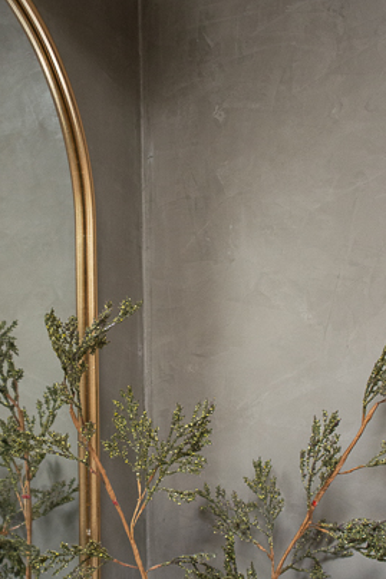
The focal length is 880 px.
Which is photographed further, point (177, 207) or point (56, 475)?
point (177, 207)

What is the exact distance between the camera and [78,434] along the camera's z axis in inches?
43.5

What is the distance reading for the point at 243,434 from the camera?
128 centimetres

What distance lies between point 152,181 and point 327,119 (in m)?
0.28

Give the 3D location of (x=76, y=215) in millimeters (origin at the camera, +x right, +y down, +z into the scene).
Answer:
(-161, -101, 1216)

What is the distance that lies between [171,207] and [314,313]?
0.28 m

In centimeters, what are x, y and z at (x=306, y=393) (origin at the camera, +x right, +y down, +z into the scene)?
(16, 15, 126)

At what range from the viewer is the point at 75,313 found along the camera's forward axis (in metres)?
1.18

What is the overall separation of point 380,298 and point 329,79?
0.32 meters

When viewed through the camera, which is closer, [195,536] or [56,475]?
[56,475]

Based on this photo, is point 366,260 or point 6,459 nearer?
point 6,459

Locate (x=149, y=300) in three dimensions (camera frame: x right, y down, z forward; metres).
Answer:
(-0.07, 0.02, 1.37)

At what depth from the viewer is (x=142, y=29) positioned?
1.44 metres

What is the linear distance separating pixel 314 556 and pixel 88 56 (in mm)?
779

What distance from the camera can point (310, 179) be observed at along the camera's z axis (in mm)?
1298

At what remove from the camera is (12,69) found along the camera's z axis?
3.66 feet

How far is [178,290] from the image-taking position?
1.36 m

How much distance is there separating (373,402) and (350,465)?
0.30 feet

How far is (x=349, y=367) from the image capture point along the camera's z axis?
1.24 meters

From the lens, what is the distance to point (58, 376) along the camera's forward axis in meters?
1.11

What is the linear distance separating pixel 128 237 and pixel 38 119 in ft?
0.85
